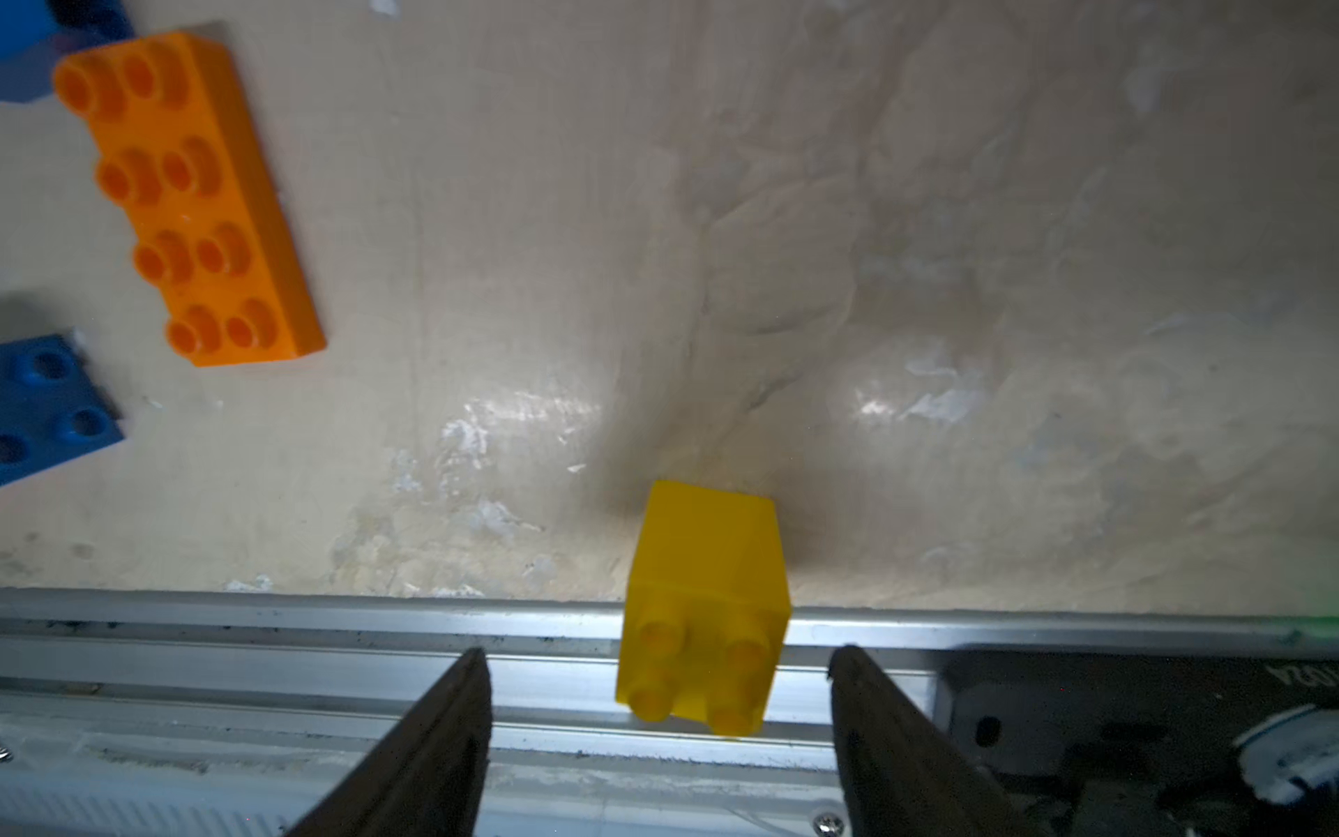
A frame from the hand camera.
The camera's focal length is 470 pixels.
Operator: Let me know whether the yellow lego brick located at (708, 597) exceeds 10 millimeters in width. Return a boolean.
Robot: True
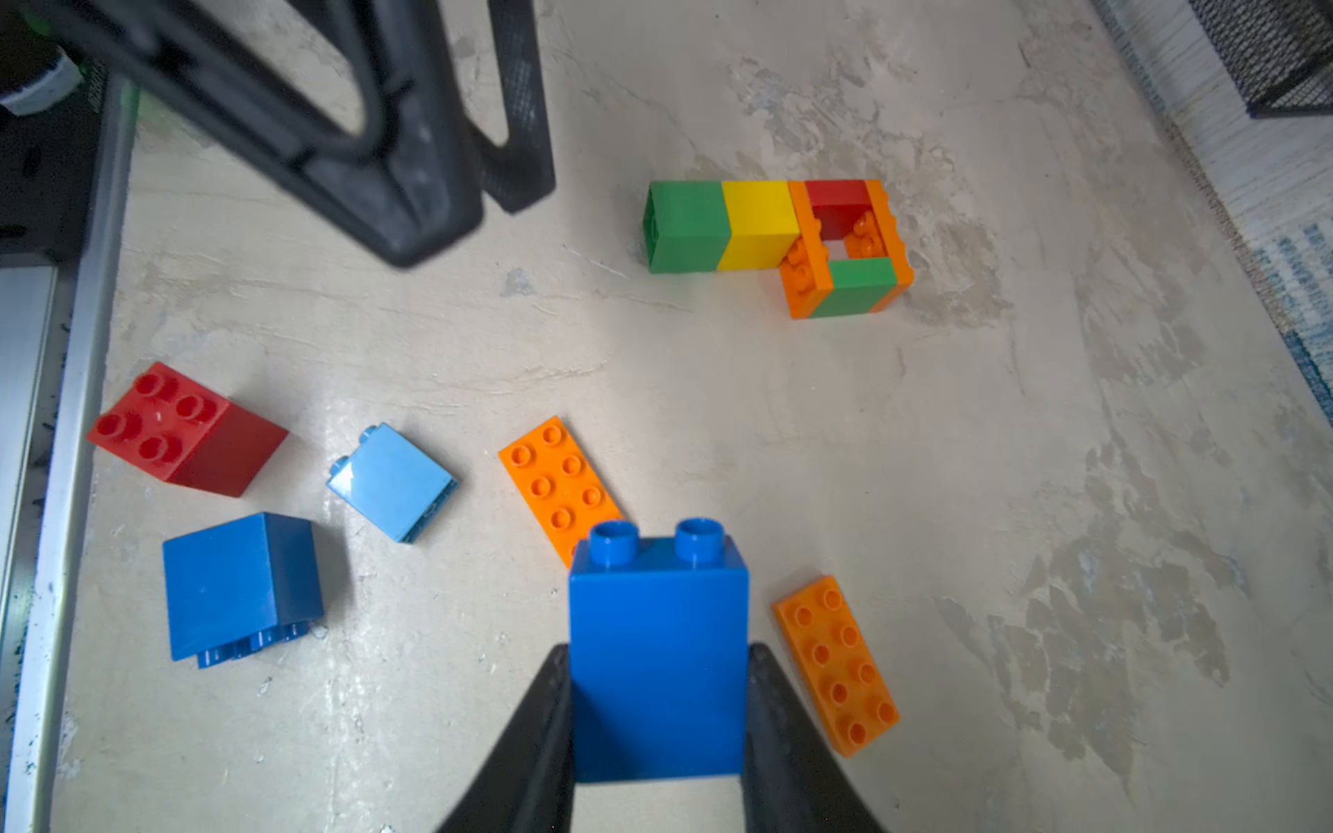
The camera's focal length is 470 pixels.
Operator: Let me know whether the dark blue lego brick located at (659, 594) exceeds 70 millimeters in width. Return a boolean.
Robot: False
